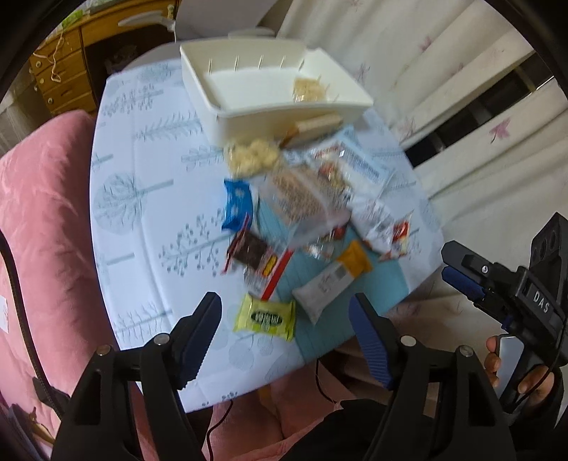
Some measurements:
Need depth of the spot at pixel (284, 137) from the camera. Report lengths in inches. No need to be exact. about 12 in
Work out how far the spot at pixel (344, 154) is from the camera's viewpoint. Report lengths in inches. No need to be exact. about 14 in
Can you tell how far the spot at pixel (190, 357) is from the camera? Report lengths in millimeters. about 71 mm
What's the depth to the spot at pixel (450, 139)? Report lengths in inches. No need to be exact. about 18 in
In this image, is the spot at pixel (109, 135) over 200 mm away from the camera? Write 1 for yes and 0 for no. 1
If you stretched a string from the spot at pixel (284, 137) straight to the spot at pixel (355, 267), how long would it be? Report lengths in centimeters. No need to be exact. about 22 cm
